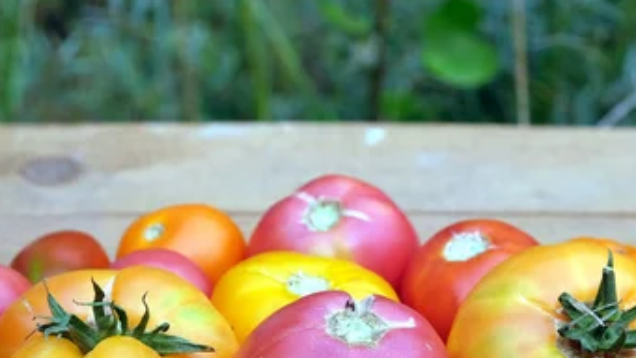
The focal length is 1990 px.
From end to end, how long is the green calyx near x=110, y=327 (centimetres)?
6.3 centimetres

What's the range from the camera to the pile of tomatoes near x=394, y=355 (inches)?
27.6 inches

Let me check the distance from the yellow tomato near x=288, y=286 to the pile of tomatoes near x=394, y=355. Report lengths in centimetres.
9.2 centimetres

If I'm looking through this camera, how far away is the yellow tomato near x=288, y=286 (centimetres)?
77.9 centimetres

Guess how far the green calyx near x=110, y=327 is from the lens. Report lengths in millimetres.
717 millimetres

